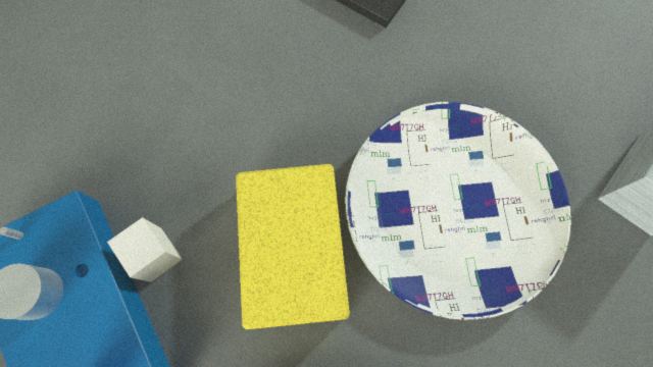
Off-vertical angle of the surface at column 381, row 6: 90°
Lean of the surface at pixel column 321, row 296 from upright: 90°
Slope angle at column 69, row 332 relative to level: 0°
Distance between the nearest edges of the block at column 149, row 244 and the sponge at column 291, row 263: 4.5cm
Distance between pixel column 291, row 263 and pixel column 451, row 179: 13.5cm
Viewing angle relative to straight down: 17°
